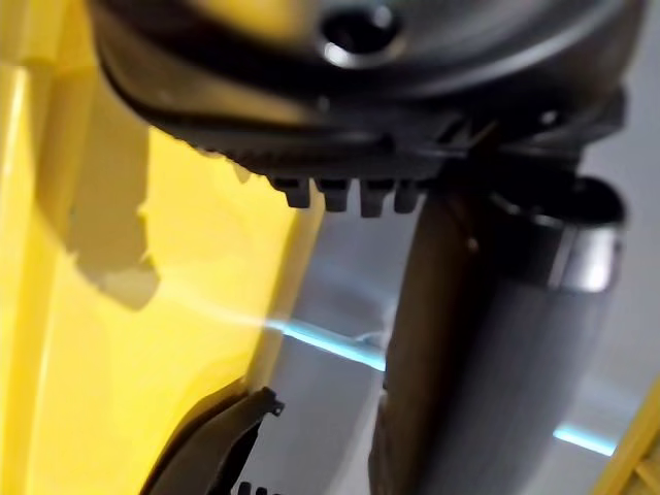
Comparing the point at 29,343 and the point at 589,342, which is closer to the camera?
the point at 589,342

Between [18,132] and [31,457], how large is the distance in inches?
5.14

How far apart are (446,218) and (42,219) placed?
125 millimetres

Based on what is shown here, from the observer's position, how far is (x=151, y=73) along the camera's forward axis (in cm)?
4.6

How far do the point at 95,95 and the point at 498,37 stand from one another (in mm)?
120

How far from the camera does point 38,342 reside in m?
0.114

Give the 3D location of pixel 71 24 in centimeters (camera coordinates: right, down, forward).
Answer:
(-7.7, -6.8, 8.5)

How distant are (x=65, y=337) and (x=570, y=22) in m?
0.176

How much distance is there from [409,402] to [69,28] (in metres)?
0.134

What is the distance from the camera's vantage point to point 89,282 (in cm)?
12.4

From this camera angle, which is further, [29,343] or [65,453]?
[65,453]

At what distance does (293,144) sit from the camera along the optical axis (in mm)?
56

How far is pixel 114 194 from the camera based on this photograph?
121 millimetres

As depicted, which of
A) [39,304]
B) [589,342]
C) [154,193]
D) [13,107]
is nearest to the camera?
[589,342]

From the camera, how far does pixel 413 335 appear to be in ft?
0.207

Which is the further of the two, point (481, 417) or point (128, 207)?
point (128, 207)

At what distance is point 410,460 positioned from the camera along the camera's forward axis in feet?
0.213

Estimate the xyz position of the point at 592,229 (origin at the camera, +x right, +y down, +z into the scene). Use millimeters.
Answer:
(34, -5, 42)

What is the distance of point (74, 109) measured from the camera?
97 mm

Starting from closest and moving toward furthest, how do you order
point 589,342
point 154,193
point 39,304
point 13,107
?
point 589,342 → point 13,107 → point 39,304 → point 154,193

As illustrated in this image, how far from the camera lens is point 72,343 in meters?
0.128

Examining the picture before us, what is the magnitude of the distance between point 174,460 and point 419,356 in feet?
0.844

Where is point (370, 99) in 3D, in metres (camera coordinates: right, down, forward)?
(0.004, -0.024, 0.046)
